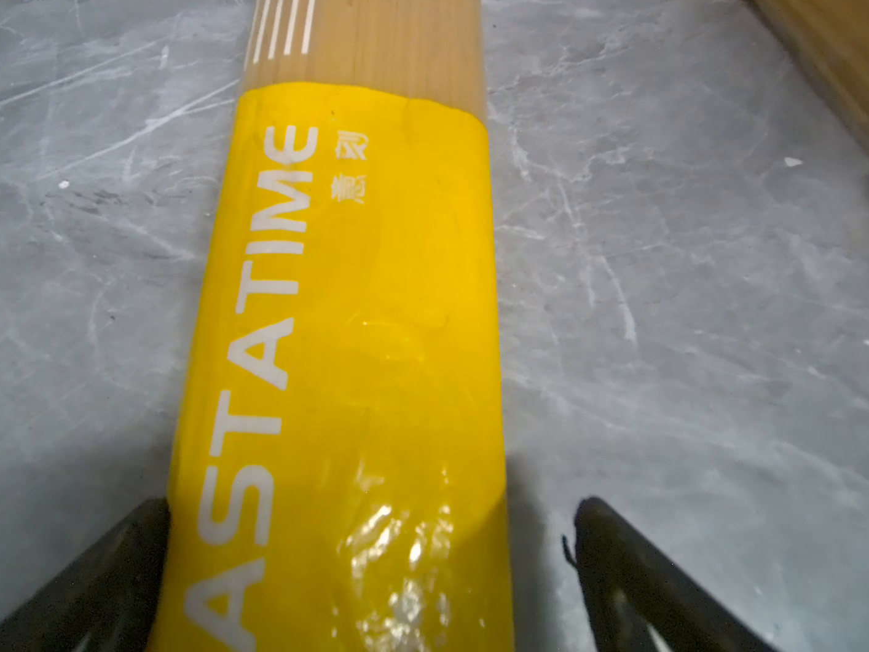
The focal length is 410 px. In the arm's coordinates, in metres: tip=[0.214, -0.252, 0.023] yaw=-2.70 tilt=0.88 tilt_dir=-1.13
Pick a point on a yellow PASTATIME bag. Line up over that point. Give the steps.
Yellow PASTATIME bag: pixel (340, 469)
Where the gripper would land: (372, 526)
Error right in the image ≈ -0.007 m
Error up in the image ≈ 0.012 m
Image right, in the arm's axes = (cos(yaw), sin(yaw)) = (cos(-2.70), sin(-2.70)) = (-0.904, -0.427)
Image up, in the arm's axes = (-sin(yaw), cos(yaw)) = (0.427, -0.904)
Move = error right · image right + error up · image up = -0.007 · (-0.904, -0.427) + 0.012 · (0.427, -0.904) = (0.011, -0.008) m
Goal = tip + move = (0.214, -0.252) + (0.011, -0.008) = (0.225, -0.260) m
Distance to move = √(0.011² + (-0.008)²) = 0.014 m
Lined up before the move (within 0.02 m)? 0.014 < 0.02, so yes
